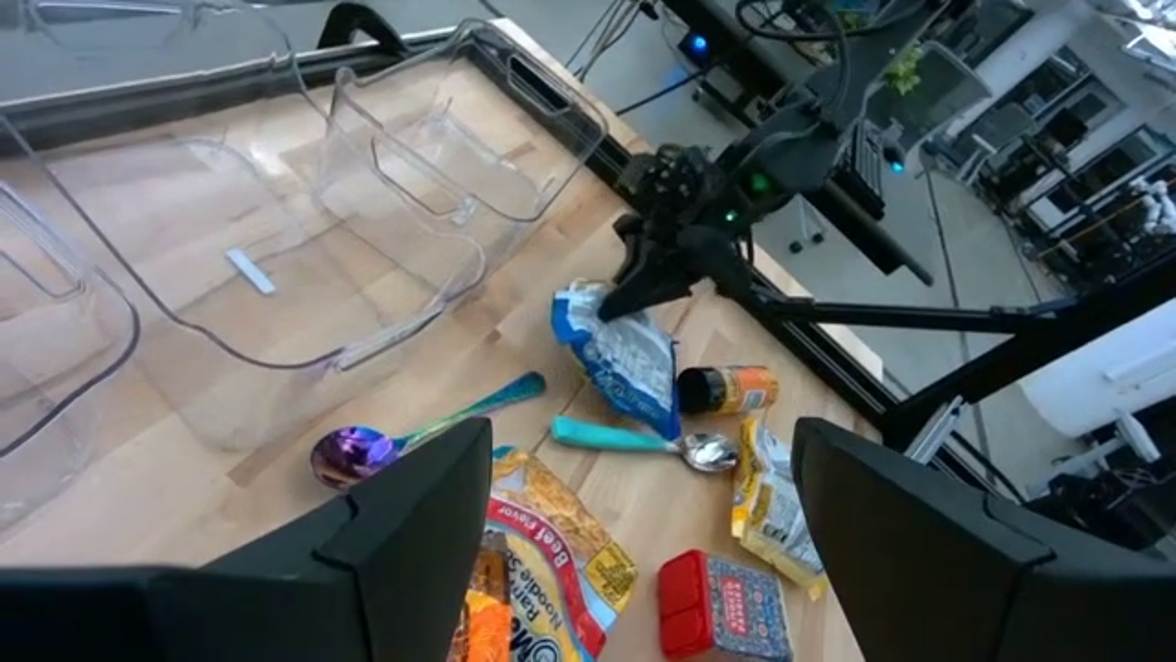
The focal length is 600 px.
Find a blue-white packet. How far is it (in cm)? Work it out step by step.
Position in the image: (621, 350)
Opposite edges: (557, 293), (677, 404)
Size in pixels = sqrt((677 - 557)^2 + (404 - 293)^2) = 163 px
Actual size ≈ 14.0 cm
Depth = focal length * actual size / size in pixels = 600 * 14.0 / 163 = 51.5 cm
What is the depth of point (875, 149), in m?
1.35
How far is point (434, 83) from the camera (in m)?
0.65
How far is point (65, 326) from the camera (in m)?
0.31
